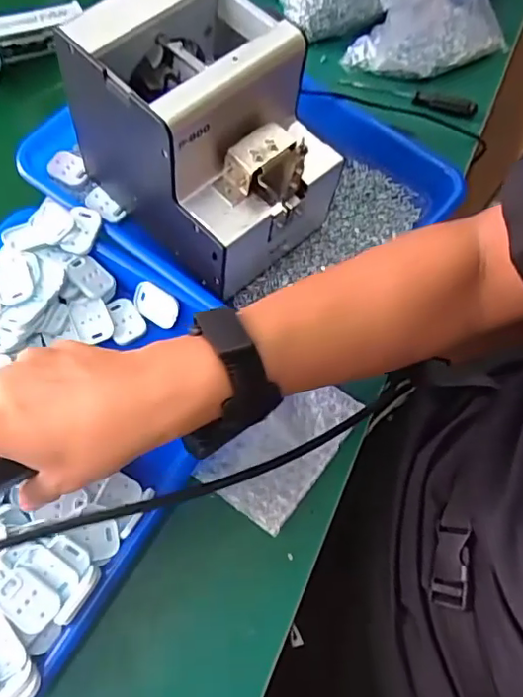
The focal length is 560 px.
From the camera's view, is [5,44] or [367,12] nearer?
[5,44]

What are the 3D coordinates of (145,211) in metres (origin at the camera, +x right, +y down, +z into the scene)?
(-0.102, -0.116, 0.484)

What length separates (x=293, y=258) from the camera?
0.499m

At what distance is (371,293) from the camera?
12.74 inches

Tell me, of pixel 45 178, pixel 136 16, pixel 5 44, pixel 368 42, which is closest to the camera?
pixel 136 16

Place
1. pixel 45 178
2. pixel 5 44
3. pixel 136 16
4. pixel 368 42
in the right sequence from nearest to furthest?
1. pixel 136 16
2. pixel 45 178
3. pixel 5 44
4. pixel 368 42

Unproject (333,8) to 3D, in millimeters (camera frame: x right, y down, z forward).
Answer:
(65, -330, 593)

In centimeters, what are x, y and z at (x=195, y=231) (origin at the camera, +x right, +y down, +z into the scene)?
(-5.2, -8.4, 41.8)

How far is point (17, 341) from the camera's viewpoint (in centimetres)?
41.4

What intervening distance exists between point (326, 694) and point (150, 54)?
0.542 metres

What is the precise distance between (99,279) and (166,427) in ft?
0.675

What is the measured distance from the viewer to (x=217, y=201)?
417 millimetres

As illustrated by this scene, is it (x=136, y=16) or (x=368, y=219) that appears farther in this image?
(x=368, y=219)

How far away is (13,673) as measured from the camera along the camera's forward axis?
0.316 meters

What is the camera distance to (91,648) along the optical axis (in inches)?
14.47

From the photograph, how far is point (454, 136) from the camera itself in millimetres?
577

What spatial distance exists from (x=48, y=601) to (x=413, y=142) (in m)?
0.497

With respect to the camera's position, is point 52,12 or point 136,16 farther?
point 52,12

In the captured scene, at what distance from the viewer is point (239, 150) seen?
41.0 centimetres

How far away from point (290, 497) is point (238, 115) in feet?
0.901

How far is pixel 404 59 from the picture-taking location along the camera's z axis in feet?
1.969

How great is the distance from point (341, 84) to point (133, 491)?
45.1 cm

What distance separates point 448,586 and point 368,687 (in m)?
0.167
